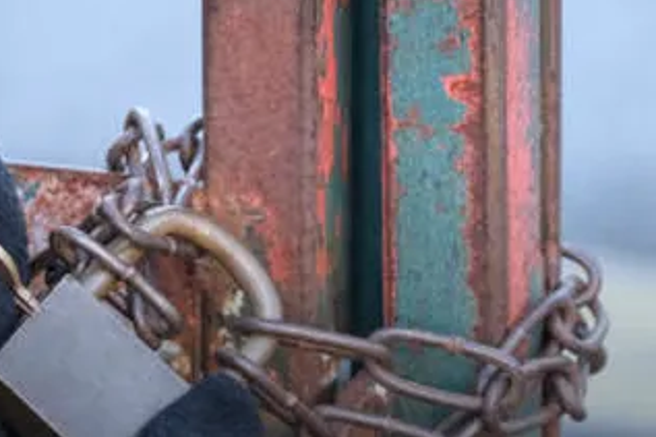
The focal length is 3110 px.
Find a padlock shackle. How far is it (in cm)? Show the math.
Location: (212, 249)
Edges: (135, 230), (280, 309)
Span in pixels = sqrt((280 - 135)^2 + (309 - 230)^2) = 165 px
Real span ≈ 6.1 cm
Depth = focal length * real span / span in pixels = 3110 * 6.1 / 165 = 115.0 cm
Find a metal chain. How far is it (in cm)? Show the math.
Location: (375, 355)
Edges: (56, 230), (578, 421)
Span in pixels = sqrt((578 - 56)^2 + (421 - 230)^2) = 556 px
Real span ≈ 20.4 cm
Depth = focal length * real span / span in pixels = 3110 * 20.4 / 556 = 114.1 cm
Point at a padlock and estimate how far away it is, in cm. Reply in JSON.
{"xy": [98, 348], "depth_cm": 108.7}
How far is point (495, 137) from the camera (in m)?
1.153
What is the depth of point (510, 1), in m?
1.147
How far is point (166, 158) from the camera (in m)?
1.204
